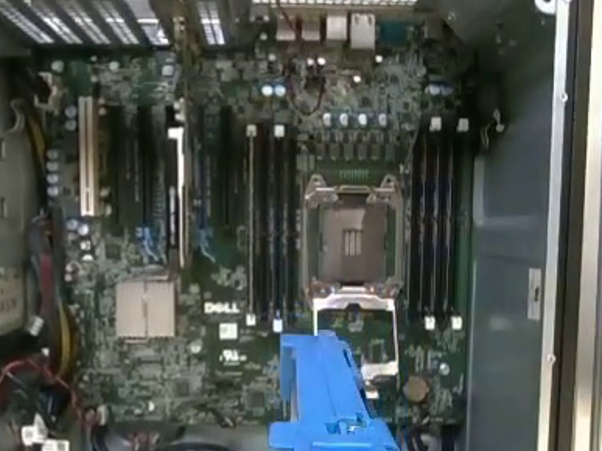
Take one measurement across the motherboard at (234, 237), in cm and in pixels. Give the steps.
Physical span: about 31.2 cm
Opposite edges: (64, 250), (469, 220)
Span in pixels = sqrt((469 - 64)^2 + (250 - 220)^2) = 406 px
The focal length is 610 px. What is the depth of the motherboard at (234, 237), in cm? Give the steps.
Depth = focal length * physical span / span in pixels = 610 * 31.2 / 406 = 46.9 cm
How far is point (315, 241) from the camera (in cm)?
46.9
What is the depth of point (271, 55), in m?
0.445
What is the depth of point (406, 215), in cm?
47.0
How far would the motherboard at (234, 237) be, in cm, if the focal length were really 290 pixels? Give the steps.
Depth = focal length * physical span / span in pixels = 290 * 31.2 / 406 = 22.3 cm
